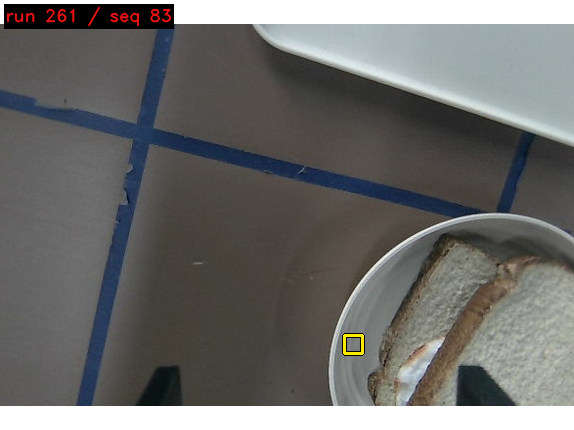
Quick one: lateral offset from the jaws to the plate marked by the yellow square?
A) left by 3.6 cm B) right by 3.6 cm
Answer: B) right by 3.6 cm
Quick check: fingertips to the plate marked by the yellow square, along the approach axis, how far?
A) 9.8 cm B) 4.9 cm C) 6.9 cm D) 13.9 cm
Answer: D) 13.9 cm
